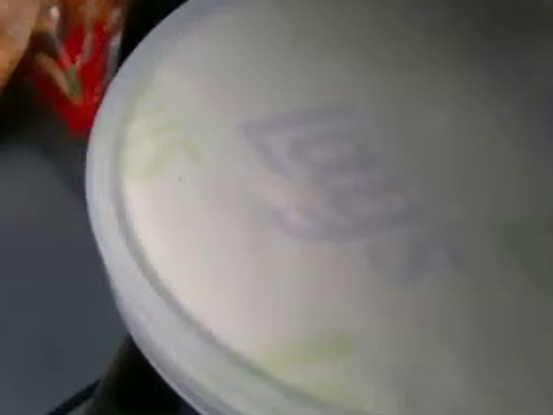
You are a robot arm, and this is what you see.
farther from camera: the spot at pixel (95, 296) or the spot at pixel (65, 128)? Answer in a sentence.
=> Measured from the camera, the farther of the spot at pixel (95, 296) and the spot at pixel (65, 128) is the spot at pixel (65, 128).
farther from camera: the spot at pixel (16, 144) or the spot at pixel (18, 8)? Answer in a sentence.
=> Measured from the camera, the farther of the spot at pixel (16, 144) and the spot at pixel (18, 8) is the spot at pixel (16, 144).
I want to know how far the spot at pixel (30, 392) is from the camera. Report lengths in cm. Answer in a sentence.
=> The camera is separated from the spot at pixel (30, 392) by 30.8 cm.
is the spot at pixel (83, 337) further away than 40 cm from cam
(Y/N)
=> N
